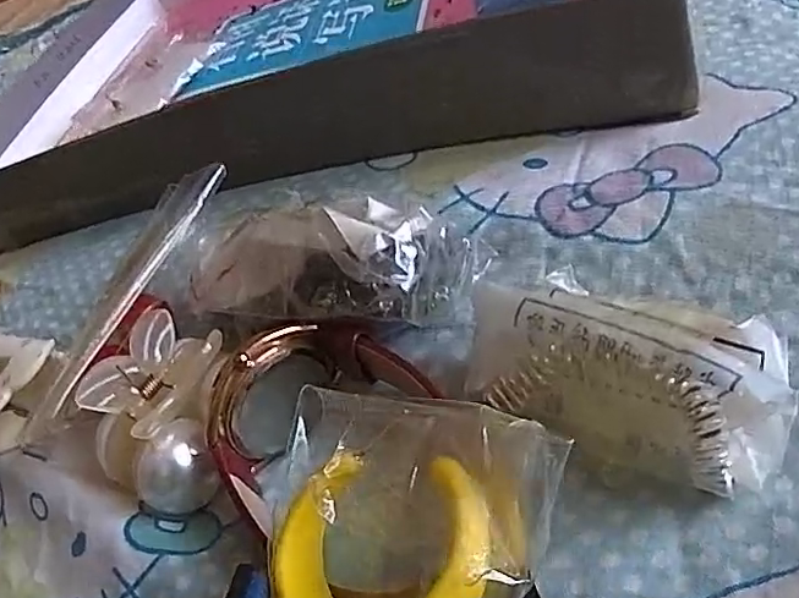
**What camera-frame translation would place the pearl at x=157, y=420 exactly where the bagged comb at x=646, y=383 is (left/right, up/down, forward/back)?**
4 in to the right; 0 in up; 2 in back.

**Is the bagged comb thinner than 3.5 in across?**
Yep.

